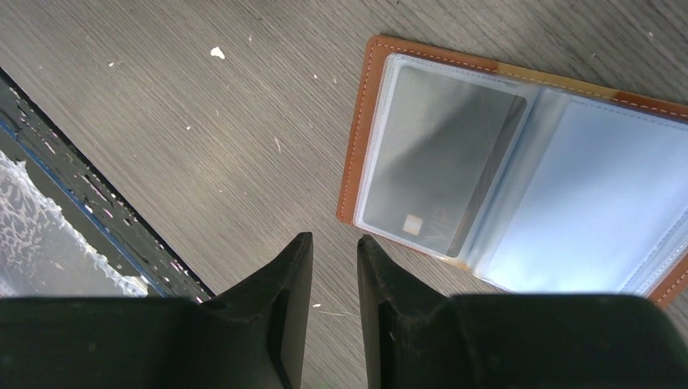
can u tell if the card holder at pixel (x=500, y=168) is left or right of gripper Right
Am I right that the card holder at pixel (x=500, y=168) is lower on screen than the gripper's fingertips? No
